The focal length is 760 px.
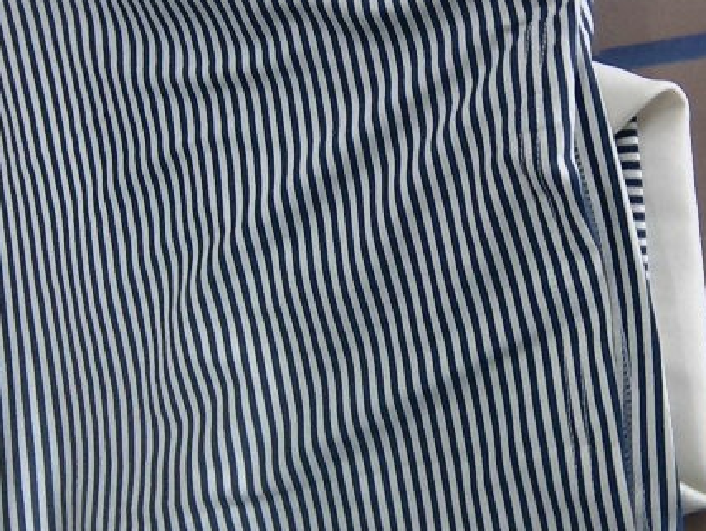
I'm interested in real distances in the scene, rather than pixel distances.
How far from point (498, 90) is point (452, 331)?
0.317ft

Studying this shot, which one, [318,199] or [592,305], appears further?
[318,199]

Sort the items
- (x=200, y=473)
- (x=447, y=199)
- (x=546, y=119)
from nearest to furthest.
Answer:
(x=546, y=119), (x=447, y=199), (x=200, y=473)

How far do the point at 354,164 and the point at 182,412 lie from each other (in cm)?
13.0

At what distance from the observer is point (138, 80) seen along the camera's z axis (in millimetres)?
342

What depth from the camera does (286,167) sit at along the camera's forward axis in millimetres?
325

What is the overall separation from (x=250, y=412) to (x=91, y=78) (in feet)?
0.54

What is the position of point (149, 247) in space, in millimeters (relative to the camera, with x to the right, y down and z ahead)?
(-89, -8, 344)

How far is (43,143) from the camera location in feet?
1.16

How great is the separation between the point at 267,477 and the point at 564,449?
123 mm

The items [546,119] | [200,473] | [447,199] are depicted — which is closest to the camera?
[546,119]

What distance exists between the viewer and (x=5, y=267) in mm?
359

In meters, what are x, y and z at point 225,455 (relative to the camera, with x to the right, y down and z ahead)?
(-0.053, 0.080, 0.328)

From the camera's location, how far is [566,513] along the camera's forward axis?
29.6 cm

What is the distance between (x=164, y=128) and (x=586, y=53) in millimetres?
181

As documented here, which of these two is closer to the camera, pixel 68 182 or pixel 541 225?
pixel 541 225

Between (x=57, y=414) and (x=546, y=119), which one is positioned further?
(x=57, y=414)

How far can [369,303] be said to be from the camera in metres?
0.31

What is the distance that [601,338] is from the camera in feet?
0.96

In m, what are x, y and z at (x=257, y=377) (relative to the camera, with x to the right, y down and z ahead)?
(-0.040, 0.047, 0.327)

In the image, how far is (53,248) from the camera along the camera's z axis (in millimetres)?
354

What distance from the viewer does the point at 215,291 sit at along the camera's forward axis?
0.33 meters

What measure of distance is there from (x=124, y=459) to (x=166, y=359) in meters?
0.05
